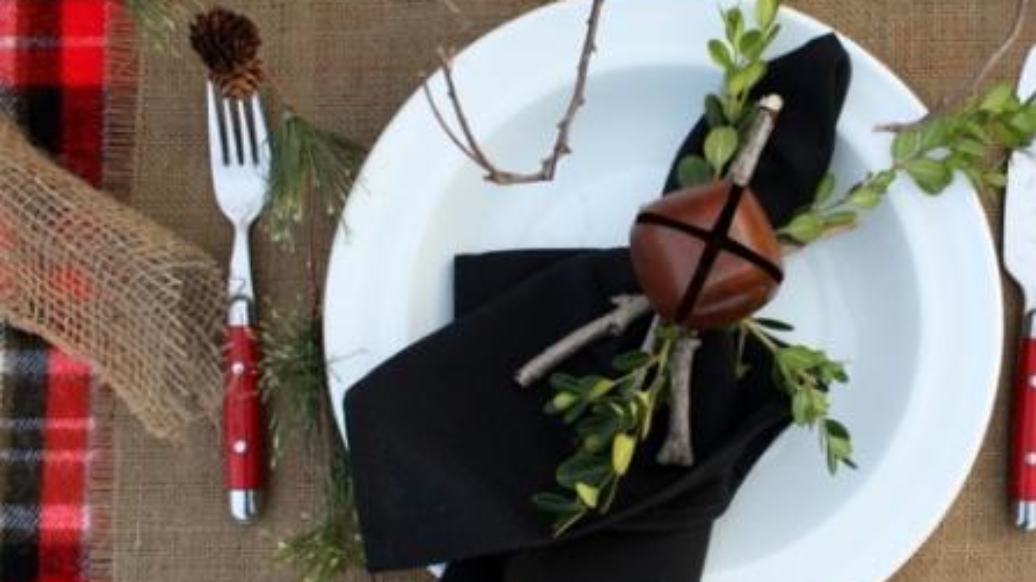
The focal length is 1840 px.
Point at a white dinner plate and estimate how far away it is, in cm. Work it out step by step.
Position in the image: (826, 293)
Endpoints: (432, 79), (965, 478)
Size in the image = √((965 - 432)² + (478 - 79)²) = 666 px
True size ≈ 28.9 cm
Distance from the camera = focal length · true size / size in the image = 1840 · 28.9 / 666 = 79.8 cm
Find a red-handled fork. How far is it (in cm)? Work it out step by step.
Position in the image: (242, 348)
Endpoints: (232, 98), (246, 520)
Size in the image = √((246 - 232)² + (520 - 98)²) = 422 px
True size ≈ 18.9 cm
Distance from the camera = focal length · true size / size in the image = 1840 · 18.9 / 422 = 82.4 cm
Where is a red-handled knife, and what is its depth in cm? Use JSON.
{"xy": [1032, 286], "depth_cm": 83.0}
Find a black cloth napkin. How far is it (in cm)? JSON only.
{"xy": [513, 448], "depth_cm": 77.1}
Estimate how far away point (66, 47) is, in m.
0.849
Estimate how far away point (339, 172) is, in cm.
80.7
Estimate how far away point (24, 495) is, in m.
0.849
